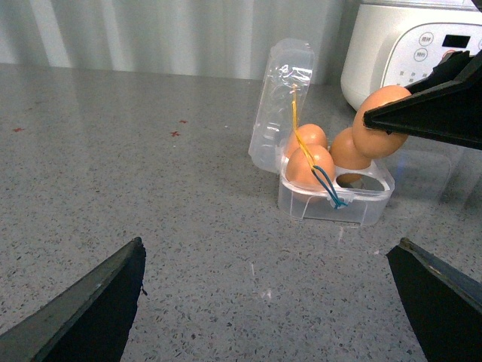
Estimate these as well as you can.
Operator: Would the right arm have the shorter reach to the white rice cooker seen at (410, 53), if arms stood at the photo's left and right edges?
[1] yes [2] no
Robot: [1]
Operator: Tapping the box seen at (331, 204) on its left edge sends it which way, toward the centre or away from the centre of the image?
[1] toward the centre [2] away from the centre
Robot: [2]
Operator: Which side should I shove the box seen at (331, 204) from, left or right, so it slides out of the frame across the closer side edge?
[1] right [2] left
Robot: [2]
